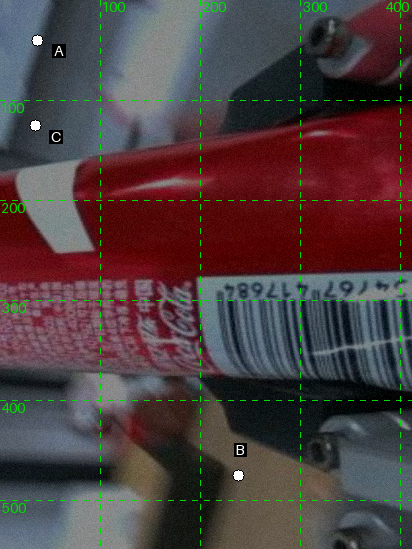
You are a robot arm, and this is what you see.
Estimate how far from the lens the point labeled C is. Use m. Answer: 2.47 meters
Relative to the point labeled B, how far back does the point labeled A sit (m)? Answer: 1.61 meters
